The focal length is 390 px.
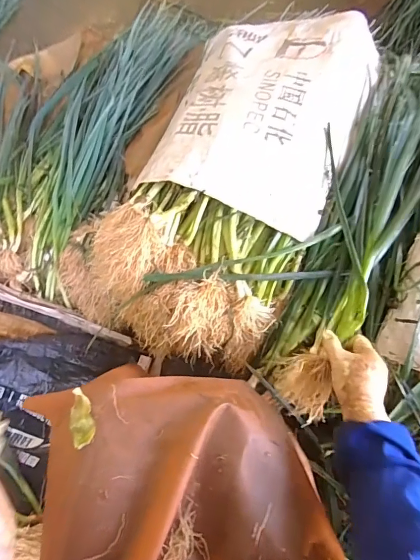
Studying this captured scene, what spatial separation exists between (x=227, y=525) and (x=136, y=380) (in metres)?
0.20

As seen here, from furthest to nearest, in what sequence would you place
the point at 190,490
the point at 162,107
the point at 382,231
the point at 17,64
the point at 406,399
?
the point at 17,64, the point at 162,107, the point at 382,231, the point at 406,399, the point at 190,490

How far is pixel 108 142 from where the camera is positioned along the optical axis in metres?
0.82

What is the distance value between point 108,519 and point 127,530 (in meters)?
0.02

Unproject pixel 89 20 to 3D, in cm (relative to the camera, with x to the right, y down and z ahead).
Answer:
(-38.2, -82.3, 125.0)

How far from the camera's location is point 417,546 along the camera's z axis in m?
0.35

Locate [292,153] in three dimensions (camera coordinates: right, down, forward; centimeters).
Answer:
(14.1, -21.4, 66.5)

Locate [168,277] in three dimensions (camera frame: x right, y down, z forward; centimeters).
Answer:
(-6.5, -0.3, 61.8)

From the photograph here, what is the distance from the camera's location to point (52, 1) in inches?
50.74

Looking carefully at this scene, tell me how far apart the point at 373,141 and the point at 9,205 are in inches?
29.39

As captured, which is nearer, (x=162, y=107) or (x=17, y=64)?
(x=162, y=107)

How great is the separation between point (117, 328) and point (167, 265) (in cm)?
21.4

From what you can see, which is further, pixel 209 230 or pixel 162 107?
pixel 162 107

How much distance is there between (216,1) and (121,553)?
1.51m

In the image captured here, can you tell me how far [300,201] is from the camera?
2.141ft

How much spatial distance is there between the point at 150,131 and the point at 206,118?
0.671 ft

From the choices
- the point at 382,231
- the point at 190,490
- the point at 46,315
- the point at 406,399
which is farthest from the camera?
the point at 46,315

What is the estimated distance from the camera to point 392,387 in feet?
1.92

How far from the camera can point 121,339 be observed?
2.618ft

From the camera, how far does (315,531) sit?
464 mm

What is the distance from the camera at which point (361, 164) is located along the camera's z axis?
0.68 meters

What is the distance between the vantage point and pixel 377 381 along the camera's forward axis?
50.6 cm

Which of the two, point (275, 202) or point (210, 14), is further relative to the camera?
point (210, 14)
